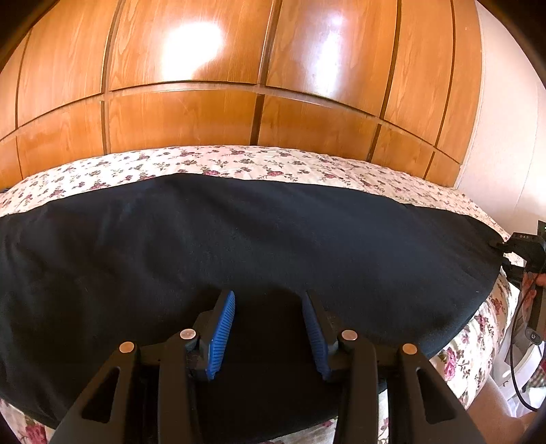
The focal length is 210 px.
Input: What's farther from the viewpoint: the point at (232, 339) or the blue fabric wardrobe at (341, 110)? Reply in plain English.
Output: I'd need a view that shows the blue fabric wardrobe, and this one doesn't.
